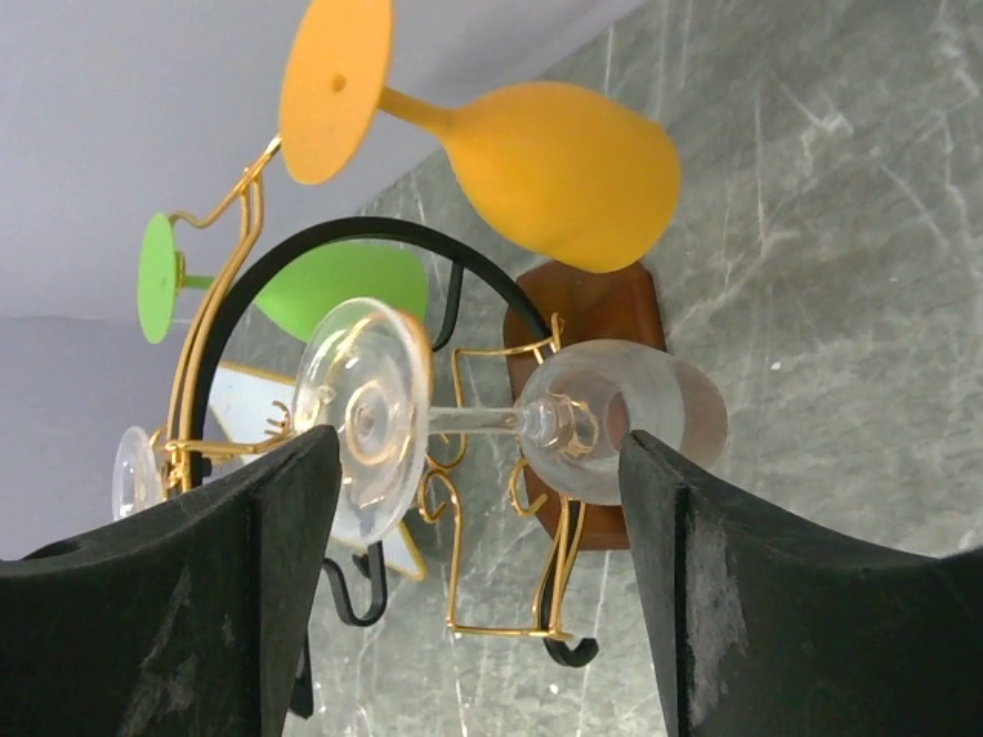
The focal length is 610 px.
Query: How far should you strafe to line up with the brown wooden block at column 599, row 306, in centimetres?
Result: 7.1 cm to the right
Query: Give the along-axis distance from the fingertip plane to the brown wooden block at column 599, row 306. [centimetres]
Result: 22.4 cm
